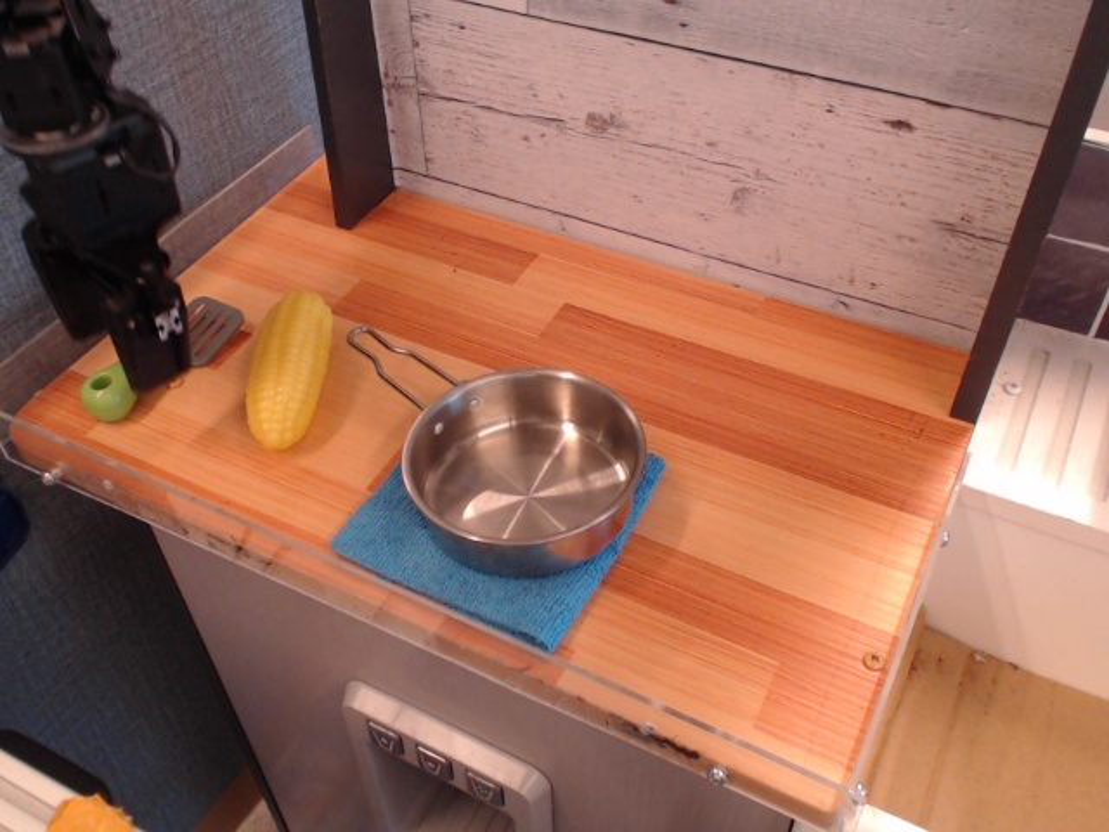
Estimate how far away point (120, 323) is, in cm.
41.3
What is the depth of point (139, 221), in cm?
42.6
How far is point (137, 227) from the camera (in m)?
0.423
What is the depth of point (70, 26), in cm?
36.6
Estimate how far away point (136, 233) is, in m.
0.420
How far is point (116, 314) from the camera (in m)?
0.410
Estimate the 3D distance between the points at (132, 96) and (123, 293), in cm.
7.8
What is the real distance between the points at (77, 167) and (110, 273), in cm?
5.0
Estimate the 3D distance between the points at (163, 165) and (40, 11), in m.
0.068
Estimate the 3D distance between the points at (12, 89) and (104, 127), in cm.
3.3
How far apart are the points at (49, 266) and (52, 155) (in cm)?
8.0
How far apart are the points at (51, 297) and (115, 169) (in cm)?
8.6
